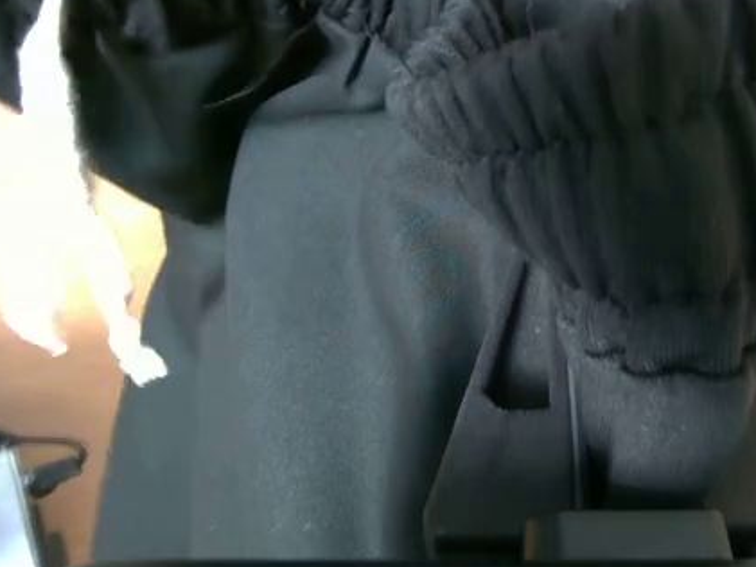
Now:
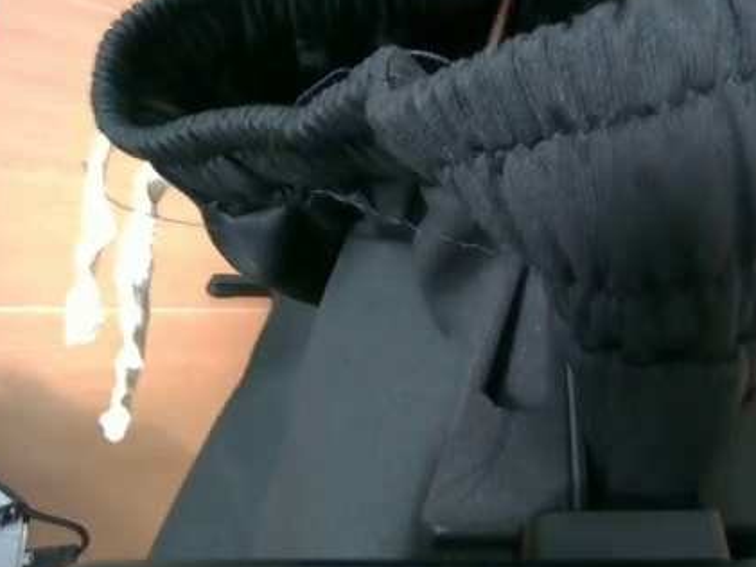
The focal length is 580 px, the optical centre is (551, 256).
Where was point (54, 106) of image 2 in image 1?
out of view
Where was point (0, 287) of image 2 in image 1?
out of view
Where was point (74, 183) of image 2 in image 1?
out of view
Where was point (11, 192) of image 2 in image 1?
out of view
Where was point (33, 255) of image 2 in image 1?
out of view
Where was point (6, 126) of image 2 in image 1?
out of view
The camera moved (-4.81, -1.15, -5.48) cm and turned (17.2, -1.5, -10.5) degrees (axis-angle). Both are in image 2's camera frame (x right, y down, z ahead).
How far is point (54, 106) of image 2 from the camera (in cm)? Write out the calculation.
Same point in image 1: out of view, so can't triangulate
Estimated depth ≈ 115.5 cm
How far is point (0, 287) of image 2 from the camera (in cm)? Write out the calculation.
Same point in image 1: out of view, so can't triangulate
Estimated depth ≈ 94.7 cm
